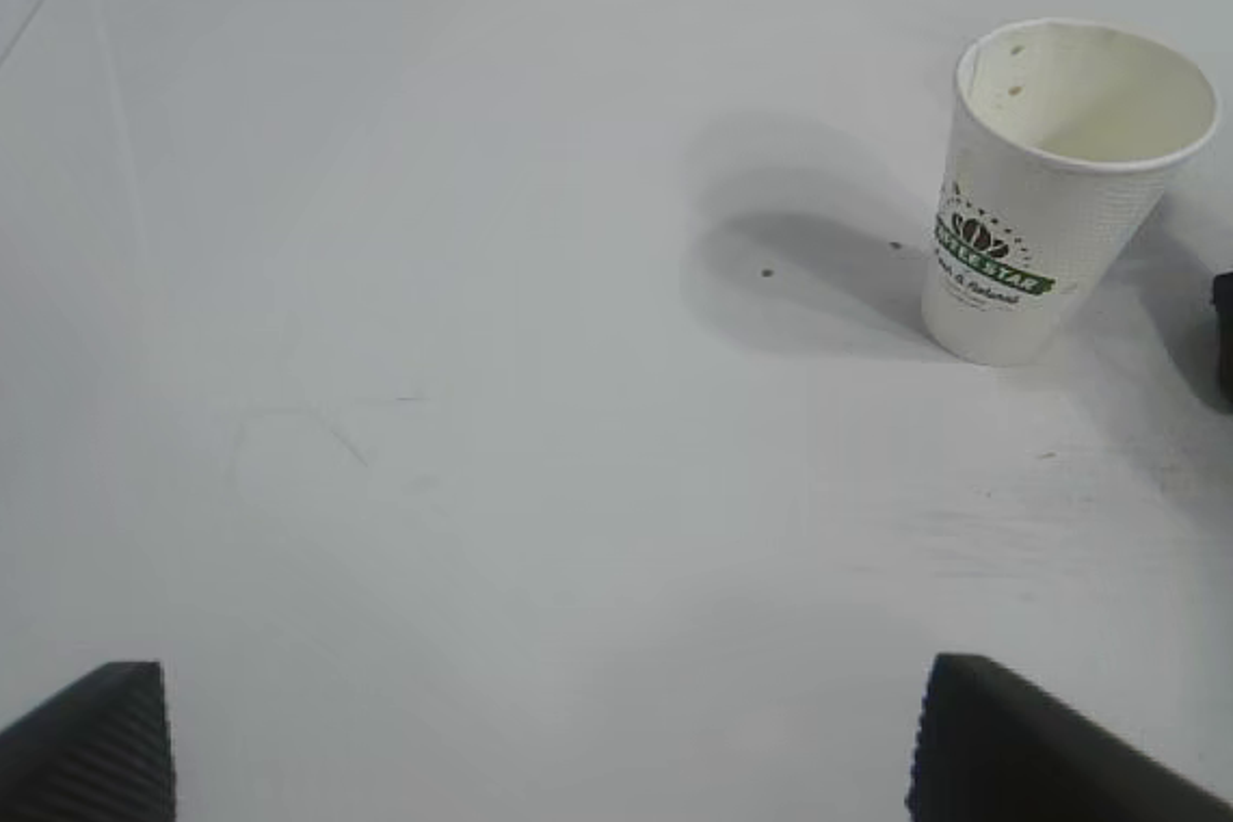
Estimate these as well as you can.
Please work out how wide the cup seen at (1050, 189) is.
Around 8.0 cm
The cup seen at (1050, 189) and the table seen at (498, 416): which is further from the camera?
The table
